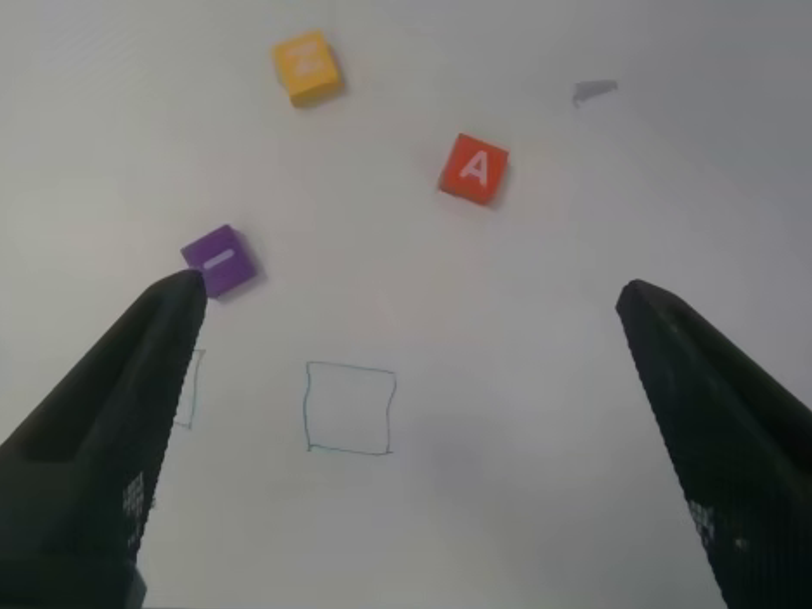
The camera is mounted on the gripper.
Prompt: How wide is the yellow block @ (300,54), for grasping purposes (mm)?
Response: Close to 29 millimeters.

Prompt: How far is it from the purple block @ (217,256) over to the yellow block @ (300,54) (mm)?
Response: Somewhere around 120 millimeters.

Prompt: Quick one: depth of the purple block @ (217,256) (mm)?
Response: Maybe 301 millimeters.

